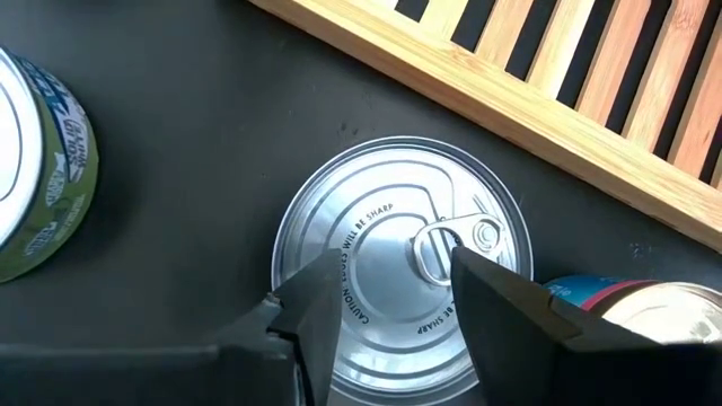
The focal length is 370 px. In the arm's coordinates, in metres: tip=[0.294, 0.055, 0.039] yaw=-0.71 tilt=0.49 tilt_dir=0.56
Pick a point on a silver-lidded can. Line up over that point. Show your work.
Silver-lidded can: pixel (404, 199)
Going straight down, the gripper lands at: (380, 262)
Gap right in the image ≈ 0.008 m
Gap up in the image ≈ 0.023 m
Image right, in the arm's axes = (cos(yaw), sin(yaw)) = (cos(-0.71), sin(-0.71)) = (0.758, -0.652)
Image up, in the arm's axes = (-sin(yaw), cos(yaw)) = (0.652, 0.758)
Move = gap right × image right + gap up × image up = 0.008 × (0.758, -0.652) + 0.023 × (0.652, 0.758) = (0.021, 0.012) m
Goal = tip + move = (0.294, 0.055) + (0.021, 0.012) = (0.315, 0.067) m
Length of the move = √(0.021² + 0.012²) = 0.024 m
Lined up before the move (within 0.02 m)? 0.024 ≥ 0.02, so no
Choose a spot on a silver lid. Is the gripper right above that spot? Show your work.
Silver lid: pixel (20, 139)
Going straight down, the gripper lands at: (380, 262)
Gap right in the image ≈ -0.108 m
Gap up in the image ≈ 0.037 m
Image right, in the arm's axes = (cos(yaw), sin(yaw)) = (cos(-0.71), sin(-0.71)) = (0.758, -0.652)
Image up, in the arm's axes = (-sin(yaw), cos(yaw)) = (0.652, 0.758)
Move = gap right × image right + gap up × image up = -0.108 × (0.758, -0.652) + 0.037 × (0.652, 0.758) = (-0.058, 0.098) m
Goal = tip + move = (0.294, 0.055) + (-0.058, 0.098) = (0.236, 0.153) m
Length of the move = √((-0.058)² + 0.098²) = 0.114 m
Lined up (within 0.02 m)? 0.114 ≥ 0.02, so no
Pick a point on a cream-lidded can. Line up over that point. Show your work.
Cream-lidded can: pixel (49, 151)
Going straight down, the gripper lands at: (380, 262)
Gap right in the image ≈ -0.102 m
Gap up in the image ≈ 0.034 m
Image right, in the arm's axes = (cos(yaw), sin(yaw)) = (cos(-0.71), sin(-0.71)) = (0.758, -0.652)
Image up, in the arm's axes = (-sin(yaw), cos(yaw)) = (0.652, 0.758)
Move = gap right × image right + gap up × image up = -0.102 × (0.758, -0.652) + 0.034 × (0.652, 0.758) = (-0.055, 0.092) m
Goal = tip + move = (0.294, 0.055) + (-0.055, 0.092) = (0.239, 0.147) m
Length of the move = √((-0.055)² + 0.092²) = 0.107 m
Lined up before the move (within 0.02 m)? 0.107 ≥ 0.02, so no
